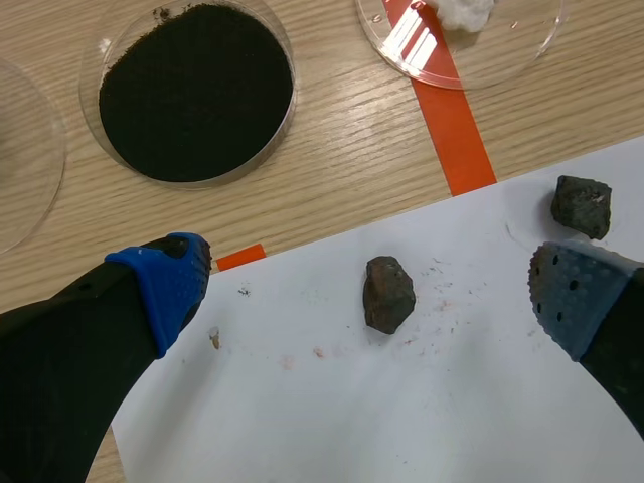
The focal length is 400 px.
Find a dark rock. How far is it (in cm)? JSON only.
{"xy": [581, 204], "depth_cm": 14.6}
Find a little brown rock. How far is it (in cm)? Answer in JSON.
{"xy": [389, 294], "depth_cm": 13.9}
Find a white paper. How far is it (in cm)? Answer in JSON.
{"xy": [332, 413], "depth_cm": 15.7}
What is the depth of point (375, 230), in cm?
16.3
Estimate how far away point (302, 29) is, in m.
0.17
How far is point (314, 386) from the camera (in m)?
0.16
